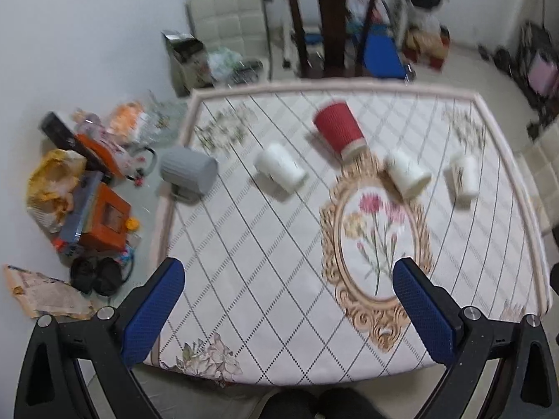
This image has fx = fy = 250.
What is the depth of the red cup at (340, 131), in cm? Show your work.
Physical span ≈ 7.5 cm
Edge pixels: (326, 139), (357, 122)
Span in pixels = √((357 − 326)² + (139 − 122)²) = 35 px
Distance = focal length × physical span / span in pixels = 250 × 7.5 / 35 = 53.6 cm
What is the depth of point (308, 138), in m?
0.57
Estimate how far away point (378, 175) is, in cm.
50.8
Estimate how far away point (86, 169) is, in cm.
45.4
